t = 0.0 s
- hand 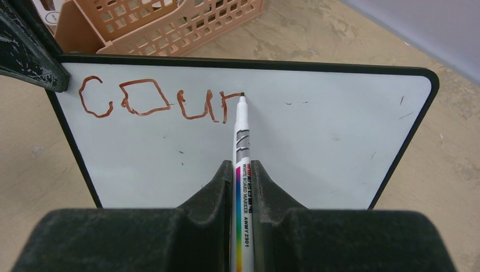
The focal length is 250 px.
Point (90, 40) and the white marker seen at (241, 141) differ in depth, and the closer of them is the white marker seen at (241, 141).
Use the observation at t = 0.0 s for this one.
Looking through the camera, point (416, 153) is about 0.389 metres away.
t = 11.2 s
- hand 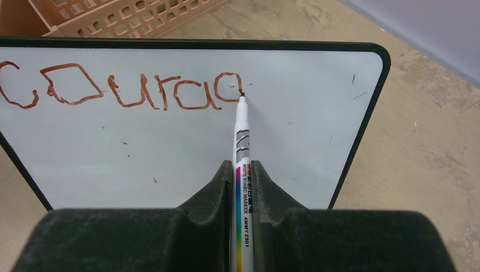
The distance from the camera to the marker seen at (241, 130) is 0.153 metres.
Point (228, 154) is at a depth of 0.219 metres.
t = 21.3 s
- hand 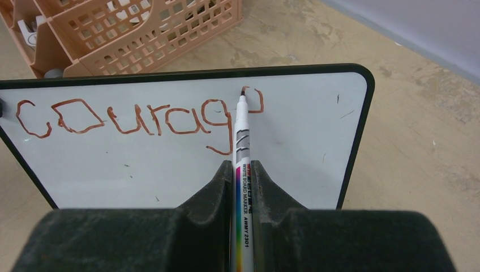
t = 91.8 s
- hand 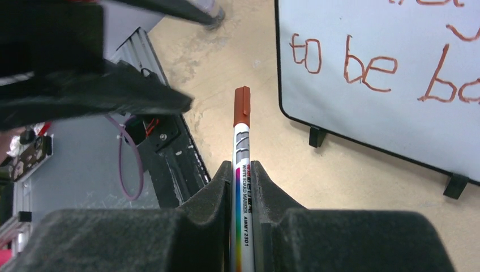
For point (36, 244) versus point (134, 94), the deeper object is point (134, 94).
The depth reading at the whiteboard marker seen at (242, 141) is 0.147 metres.
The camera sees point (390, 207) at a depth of 0.293 metres.
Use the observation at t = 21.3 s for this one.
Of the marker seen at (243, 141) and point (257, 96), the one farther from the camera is point (257, 96).
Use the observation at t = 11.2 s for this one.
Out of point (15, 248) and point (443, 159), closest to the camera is point (15, 248).
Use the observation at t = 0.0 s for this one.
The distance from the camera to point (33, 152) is 0.318 metres.
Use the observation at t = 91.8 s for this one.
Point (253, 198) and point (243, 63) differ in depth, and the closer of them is point (253, 198).
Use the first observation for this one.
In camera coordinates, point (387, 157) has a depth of 0.233 metres.
